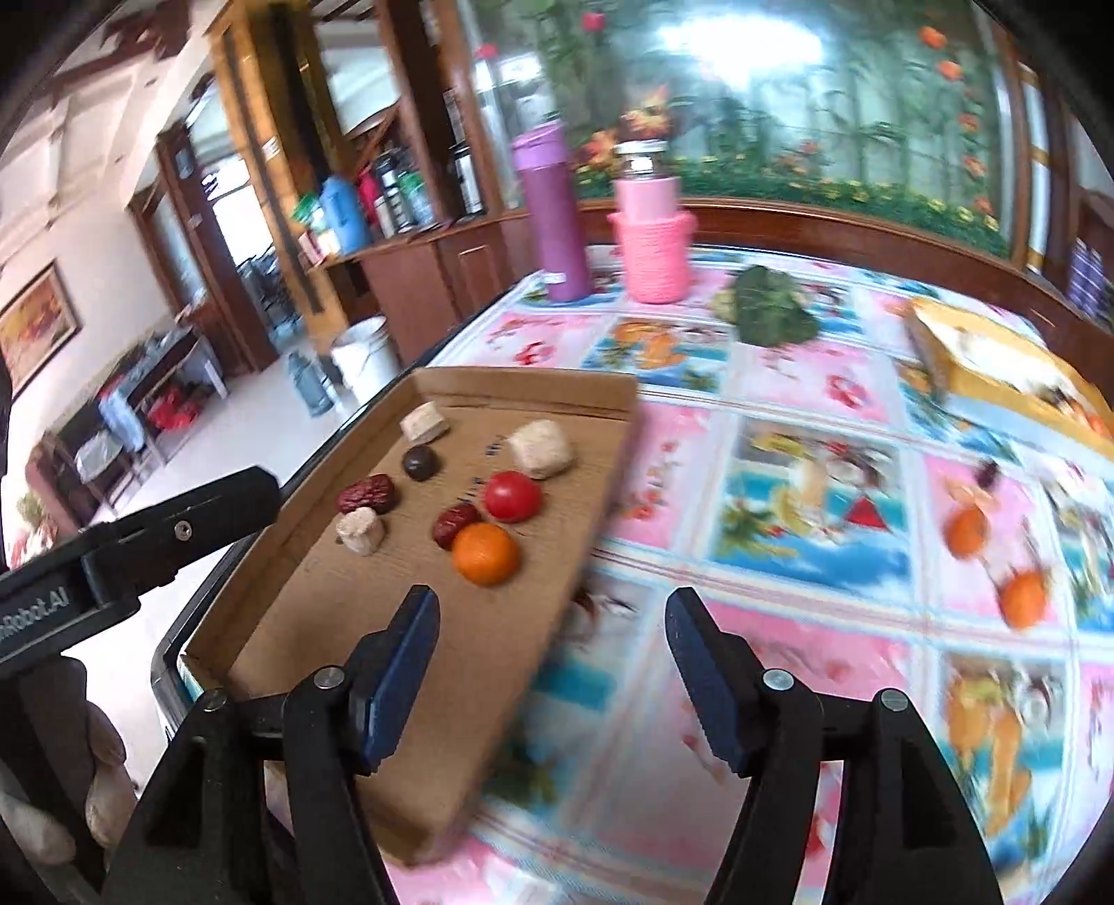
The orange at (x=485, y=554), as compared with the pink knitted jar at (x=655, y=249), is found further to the left in the image.
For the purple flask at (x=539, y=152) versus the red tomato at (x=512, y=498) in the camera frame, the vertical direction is up.
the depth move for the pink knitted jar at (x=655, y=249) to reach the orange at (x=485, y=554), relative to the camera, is closer
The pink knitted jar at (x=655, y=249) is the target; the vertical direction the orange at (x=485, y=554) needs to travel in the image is up.
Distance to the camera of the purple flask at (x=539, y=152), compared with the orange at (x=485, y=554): farther.
